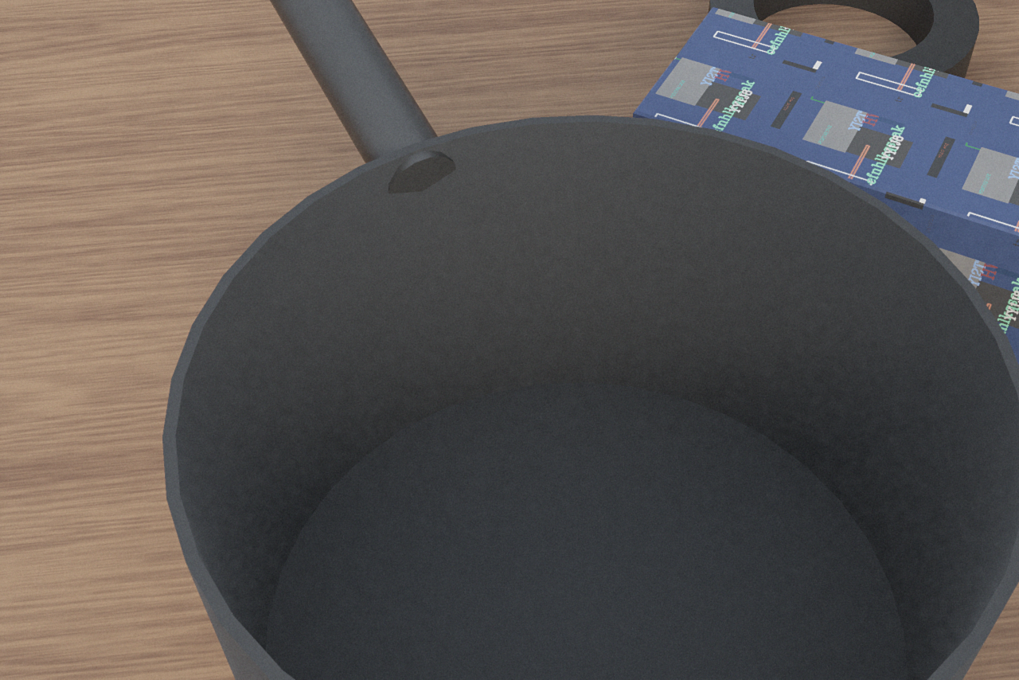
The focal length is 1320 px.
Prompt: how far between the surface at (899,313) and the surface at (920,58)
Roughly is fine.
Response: About 9 in apart.

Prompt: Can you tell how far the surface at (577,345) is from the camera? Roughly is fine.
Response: I'd estimate 17 in.

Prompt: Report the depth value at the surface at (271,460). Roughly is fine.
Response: 15 in.

